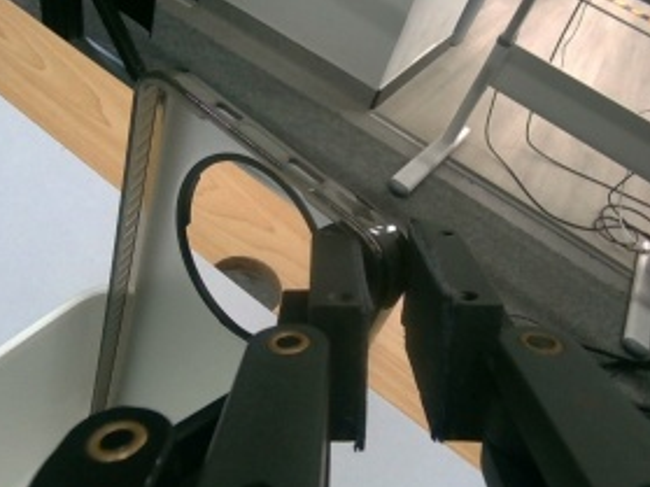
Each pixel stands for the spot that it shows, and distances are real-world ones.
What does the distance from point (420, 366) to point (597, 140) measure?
5.209 feet

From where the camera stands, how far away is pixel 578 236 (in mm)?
1578

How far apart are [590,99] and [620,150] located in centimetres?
17.5

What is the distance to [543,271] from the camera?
1418 mm

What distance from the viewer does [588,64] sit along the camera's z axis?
251.7 centimetres

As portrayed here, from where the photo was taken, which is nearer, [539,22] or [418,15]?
[418,15]

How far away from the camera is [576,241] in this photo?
155.4 centimetres

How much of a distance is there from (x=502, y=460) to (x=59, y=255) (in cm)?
27.8

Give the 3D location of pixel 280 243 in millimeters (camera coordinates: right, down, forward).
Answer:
(-32, 0, 368)

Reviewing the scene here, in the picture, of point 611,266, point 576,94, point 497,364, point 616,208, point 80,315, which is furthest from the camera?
point 616,208

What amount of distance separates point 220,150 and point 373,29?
156.0 cm

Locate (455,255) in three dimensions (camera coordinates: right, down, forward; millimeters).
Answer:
(23, 2, 89)

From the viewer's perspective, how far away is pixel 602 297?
4.667 feet

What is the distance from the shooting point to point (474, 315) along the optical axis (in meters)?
0.073

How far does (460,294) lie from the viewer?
7.5cm

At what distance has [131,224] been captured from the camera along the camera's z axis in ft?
0.491

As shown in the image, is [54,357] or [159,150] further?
[54,357]

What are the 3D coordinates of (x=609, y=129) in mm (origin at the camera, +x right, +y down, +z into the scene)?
(805, -323, 1407)

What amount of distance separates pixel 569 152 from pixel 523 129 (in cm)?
20.1

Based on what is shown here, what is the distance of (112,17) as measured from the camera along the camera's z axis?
53.65 inches

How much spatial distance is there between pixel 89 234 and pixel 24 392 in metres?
0.146

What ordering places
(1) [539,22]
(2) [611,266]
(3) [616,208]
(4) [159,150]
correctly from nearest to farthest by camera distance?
(4) [159,150]
(2) [611,266]
(3) [616,208]
(1) [539,22]

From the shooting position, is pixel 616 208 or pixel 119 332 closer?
pixel 119 332
